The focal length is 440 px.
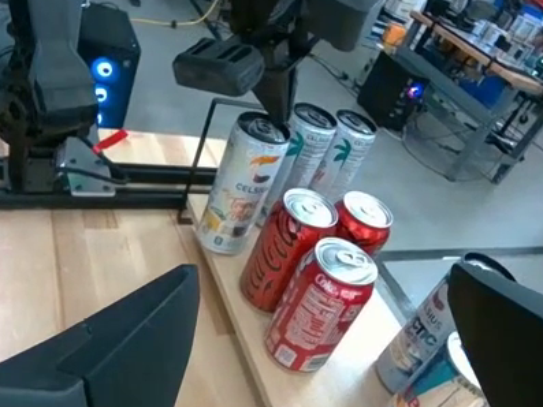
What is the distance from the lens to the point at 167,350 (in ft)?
0.283

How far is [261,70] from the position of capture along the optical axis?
0.305 metres

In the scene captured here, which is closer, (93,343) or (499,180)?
(93,343)

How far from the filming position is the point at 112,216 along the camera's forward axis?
55.8cm

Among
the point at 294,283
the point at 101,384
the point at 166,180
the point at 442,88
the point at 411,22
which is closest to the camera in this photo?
the point at 101,384

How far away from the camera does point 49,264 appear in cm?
47.2

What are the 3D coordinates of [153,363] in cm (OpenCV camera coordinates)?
(-2.1, 2.9, 8.0)

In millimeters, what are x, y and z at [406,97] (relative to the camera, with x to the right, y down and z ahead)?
(1044, -816, 3384)

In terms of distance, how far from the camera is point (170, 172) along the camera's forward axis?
24.90 inches

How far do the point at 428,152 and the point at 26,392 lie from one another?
142.26 inches

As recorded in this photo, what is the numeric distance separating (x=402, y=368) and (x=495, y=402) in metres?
0.356

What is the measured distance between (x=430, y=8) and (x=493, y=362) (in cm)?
386.7

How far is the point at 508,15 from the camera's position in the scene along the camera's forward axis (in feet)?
10.620

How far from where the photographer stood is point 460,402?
11.92 inches

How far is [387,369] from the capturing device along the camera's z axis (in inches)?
16.86

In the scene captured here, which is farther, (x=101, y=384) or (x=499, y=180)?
(x=499, y=180)

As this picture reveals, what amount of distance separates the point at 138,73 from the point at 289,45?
8.723 ft

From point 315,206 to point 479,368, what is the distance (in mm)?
326

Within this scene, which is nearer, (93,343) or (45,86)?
(93,343)

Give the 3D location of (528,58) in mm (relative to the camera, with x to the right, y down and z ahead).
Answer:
(1800, -1020, 3021)

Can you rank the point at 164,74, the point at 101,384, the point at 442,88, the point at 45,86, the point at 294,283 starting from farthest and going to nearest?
the point at 442,88 > the point at 164,74 > the point at 45,86 > the point at 294,283 > the point at 101,384

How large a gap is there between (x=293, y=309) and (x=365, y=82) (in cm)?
350.1

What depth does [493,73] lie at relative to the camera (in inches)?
112.25
